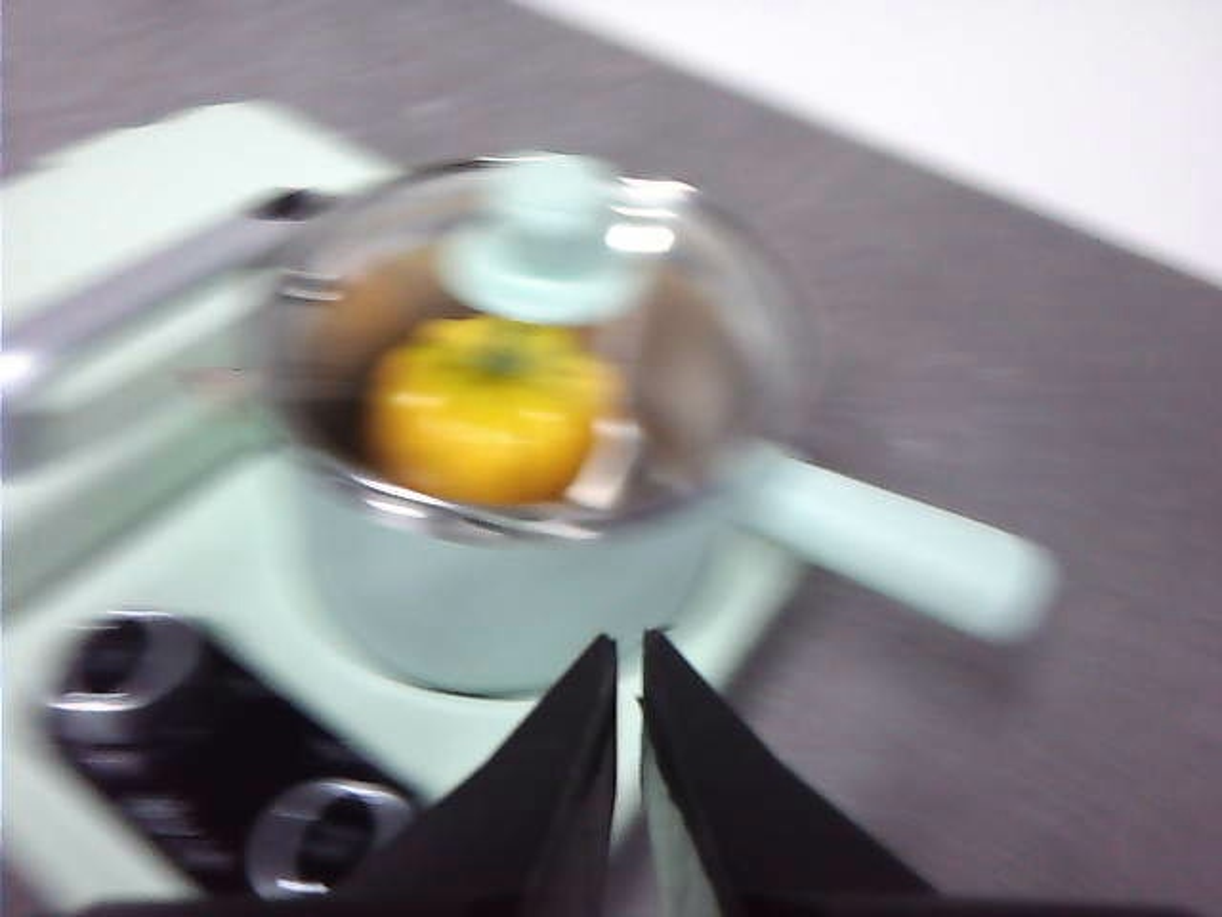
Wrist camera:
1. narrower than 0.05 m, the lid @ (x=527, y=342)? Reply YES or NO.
NO.
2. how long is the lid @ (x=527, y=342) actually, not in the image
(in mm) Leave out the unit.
151
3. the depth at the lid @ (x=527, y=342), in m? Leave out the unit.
0.290
